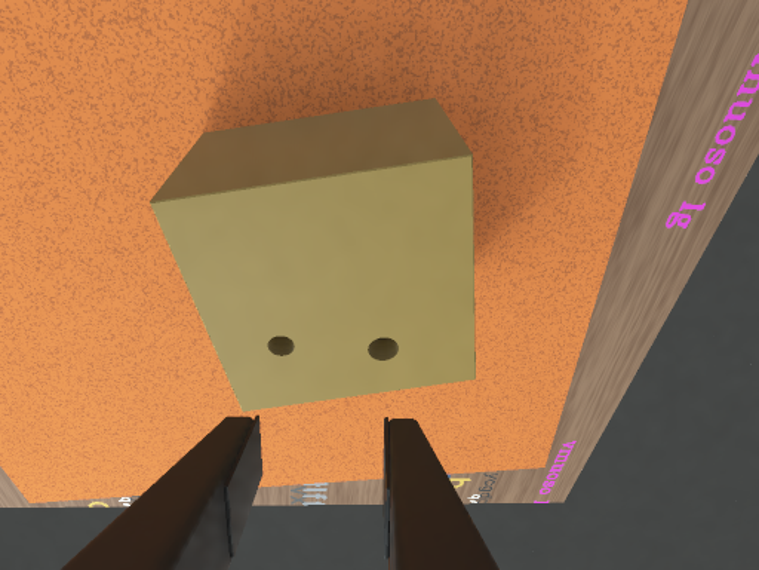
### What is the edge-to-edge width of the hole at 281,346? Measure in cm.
around 1 centimetre

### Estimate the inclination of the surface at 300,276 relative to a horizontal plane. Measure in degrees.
around 0 degrees

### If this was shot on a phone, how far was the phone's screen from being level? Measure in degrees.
around 35 degrees

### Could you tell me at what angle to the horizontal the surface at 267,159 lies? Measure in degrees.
around 90 degrees

